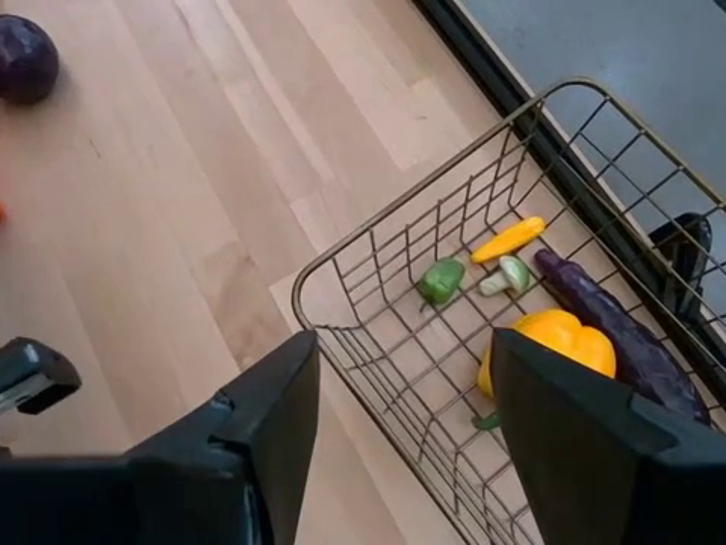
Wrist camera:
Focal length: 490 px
How far away along the pointing direction is the purple eggplant @ [620, 341] from the gripper fingertips?
A. 19.3 centimeters
B. 30.2 centimeters
A.
Give the lateral move that would center the gripper on the purple eggplant @ [620, 341].
A. left: 16.9 centimeters
B. right: 16.9 centimeters
B.
